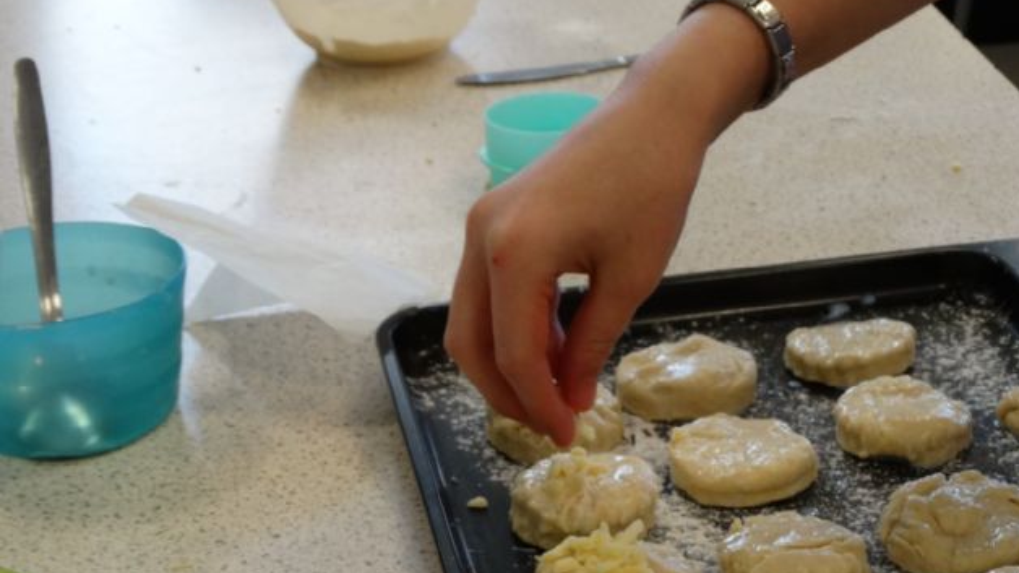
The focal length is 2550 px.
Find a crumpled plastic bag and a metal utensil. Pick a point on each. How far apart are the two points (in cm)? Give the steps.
Crumpled plastic bag: pixel (281, 271), depth ≈ 119.8 cm
Metal utensil: pixel (38, 184), depth ≈ 111.5 cm
Gap in the image plane ≈ 9.7 cm
Depth gap = 119.8 - 111.5 = 8.3 cm
Total distance = √(gap in the image plane² + depth gap²) = √(9.7² + 8.3²) = 12.8 cm
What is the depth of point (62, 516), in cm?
107.5
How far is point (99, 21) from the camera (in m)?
1.576
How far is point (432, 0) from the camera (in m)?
1.503
